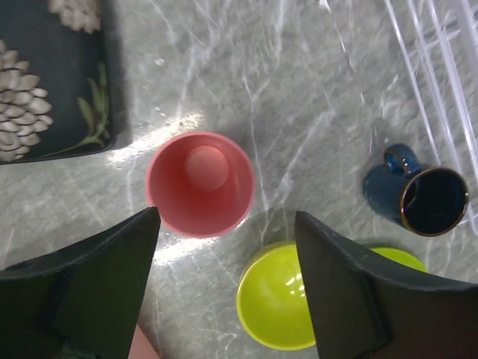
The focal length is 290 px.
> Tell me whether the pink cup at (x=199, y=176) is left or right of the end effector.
Left.
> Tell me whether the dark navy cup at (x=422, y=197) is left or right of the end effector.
Right.
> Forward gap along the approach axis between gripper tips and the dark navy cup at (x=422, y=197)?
10.1cm along the approach axis.
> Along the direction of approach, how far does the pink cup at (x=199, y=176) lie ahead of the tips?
About 12.1cm, forward only.
